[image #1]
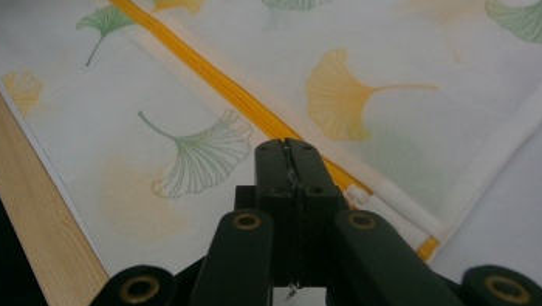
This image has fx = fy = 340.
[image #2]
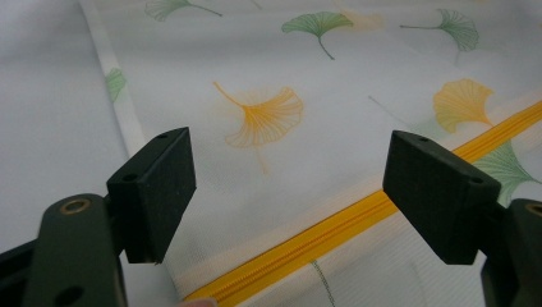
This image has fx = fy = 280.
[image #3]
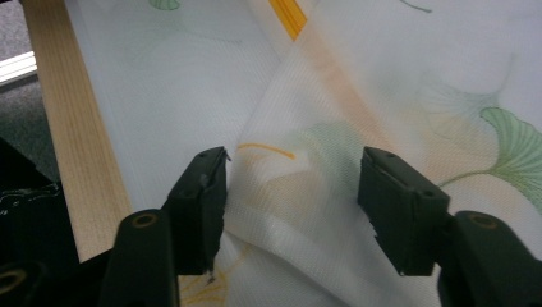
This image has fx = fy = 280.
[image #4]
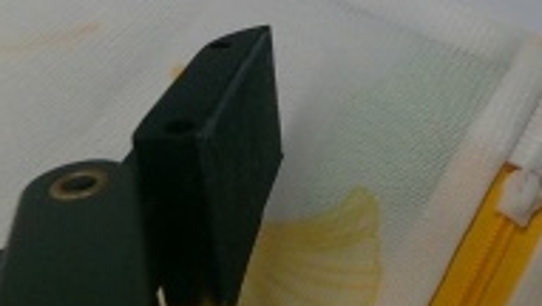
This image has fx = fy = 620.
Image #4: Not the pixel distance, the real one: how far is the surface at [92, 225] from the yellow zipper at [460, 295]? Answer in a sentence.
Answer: The yellow zipper at [460, 295] lies at a distance from the surface at [92, 225] of about 62 mm.
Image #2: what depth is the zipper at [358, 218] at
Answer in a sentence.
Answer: The distance from the camera to the zipper at [358, 218] is 129 mm.
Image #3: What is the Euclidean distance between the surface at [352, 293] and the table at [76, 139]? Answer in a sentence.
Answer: The distance separating the surface at [352, 293] and the table at [76, 139] is roughly 131 mm.
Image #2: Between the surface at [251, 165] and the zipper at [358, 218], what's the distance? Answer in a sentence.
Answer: The Euclidean distance from the surface at [251, 165] to the zipper at [358, 218] measures 58 mm.
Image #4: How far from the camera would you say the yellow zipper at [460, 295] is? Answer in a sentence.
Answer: The yellow zipper at [460, 295] sits 102 mm from the camera.
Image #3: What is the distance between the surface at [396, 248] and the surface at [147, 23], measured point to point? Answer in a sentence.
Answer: Between the surface at [396, 248] and the surface at [147, 23], the distance is 144 mm.
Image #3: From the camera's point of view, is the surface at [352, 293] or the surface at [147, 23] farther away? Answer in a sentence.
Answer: Of the surface at [147, 23] and the surface at [352, 293], the more remote from the camera is the surface at [147, 23].
